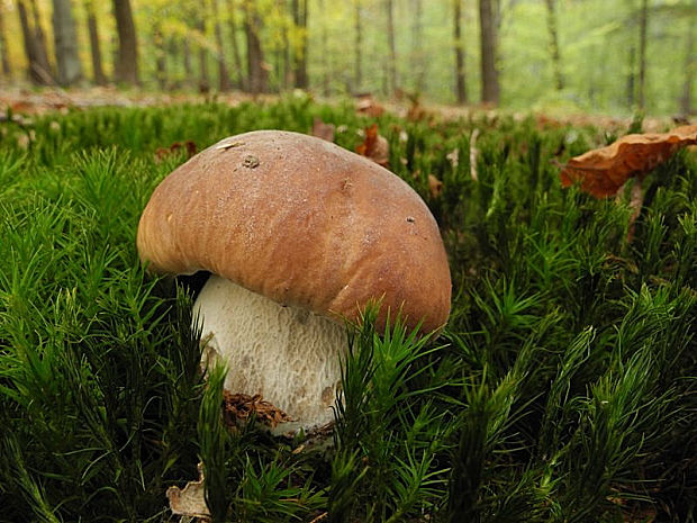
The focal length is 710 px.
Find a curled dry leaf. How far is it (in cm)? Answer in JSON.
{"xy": [190, 498], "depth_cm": 21.9}
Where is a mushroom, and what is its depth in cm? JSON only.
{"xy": [295, 259], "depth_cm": 24.1}
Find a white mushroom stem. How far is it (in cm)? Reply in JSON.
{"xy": [273, 351], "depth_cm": 27.5}
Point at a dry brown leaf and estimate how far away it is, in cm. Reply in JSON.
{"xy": [374, 146], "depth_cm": 45.8}
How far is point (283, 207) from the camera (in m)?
0.246
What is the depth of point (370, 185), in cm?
26.2
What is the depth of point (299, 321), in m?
0.279
